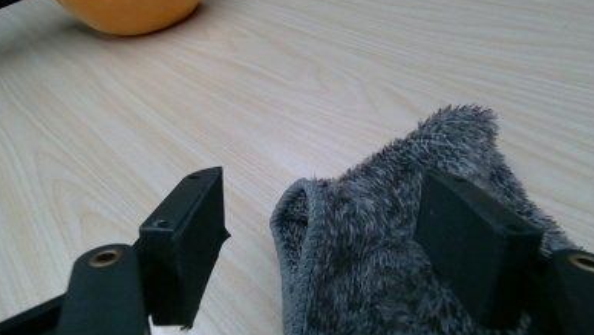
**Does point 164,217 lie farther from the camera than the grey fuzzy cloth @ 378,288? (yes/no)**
no

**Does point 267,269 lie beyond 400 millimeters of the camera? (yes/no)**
no

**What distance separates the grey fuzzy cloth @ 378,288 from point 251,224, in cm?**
I'd say 7.3 centimeters.

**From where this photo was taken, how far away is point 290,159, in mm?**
Around 195 millimeters.

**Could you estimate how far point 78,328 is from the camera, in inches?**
Approximately 1.9 inches.

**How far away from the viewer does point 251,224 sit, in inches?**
I'd estimate 6.7 inches.

